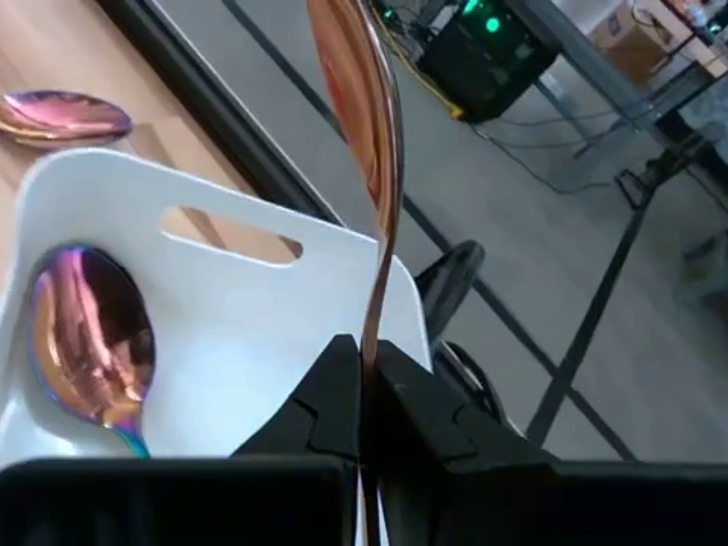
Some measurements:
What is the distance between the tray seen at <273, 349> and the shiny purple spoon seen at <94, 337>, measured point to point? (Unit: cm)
9.1
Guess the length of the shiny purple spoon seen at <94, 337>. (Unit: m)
0.060
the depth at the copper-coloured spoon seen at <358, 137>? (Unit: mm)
100
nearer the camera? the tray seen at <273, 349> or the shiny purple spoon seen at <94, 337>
shiny purple spoon
